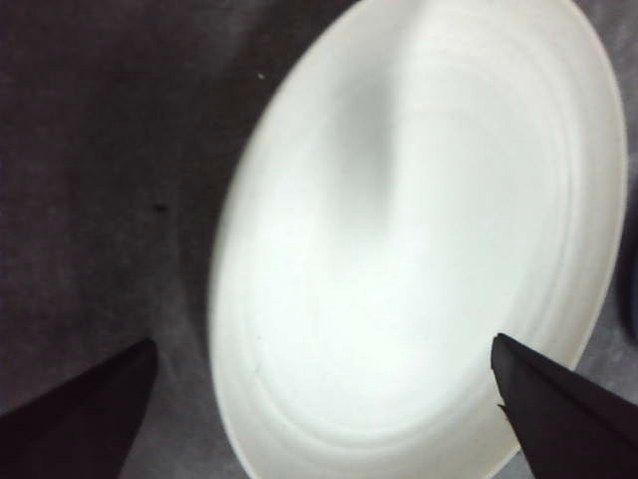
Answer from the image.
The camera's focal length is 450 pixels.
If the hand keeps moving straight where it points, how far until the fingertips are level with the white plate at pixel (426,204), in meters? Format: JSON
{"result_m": 0.070}
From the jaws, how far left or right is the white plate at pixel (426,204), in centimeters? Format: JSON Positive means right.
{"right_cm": 3.9}
